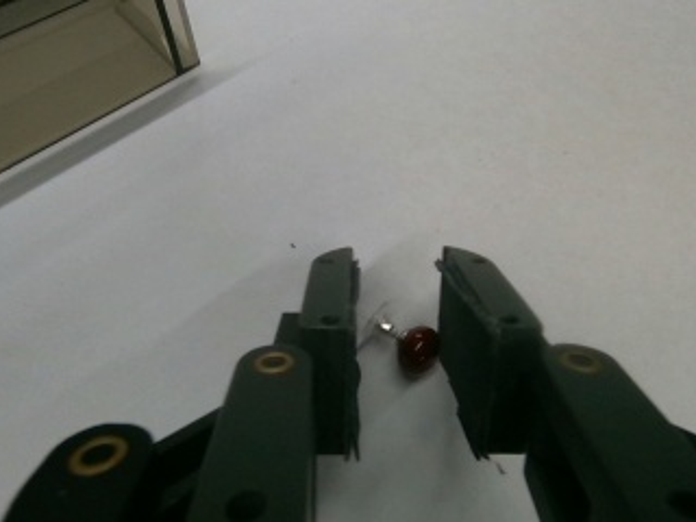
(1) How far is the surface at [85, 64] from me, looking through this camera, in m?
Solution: It's 0.137 meters away.
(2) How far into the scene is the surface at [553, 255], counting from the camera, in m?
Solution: Looks like 0.125 meters.
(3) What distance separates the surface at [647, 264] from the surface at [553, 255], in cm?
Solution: Close to 2.6 centimeters.
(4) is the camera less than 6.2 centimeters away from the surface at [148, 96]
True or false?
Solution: false
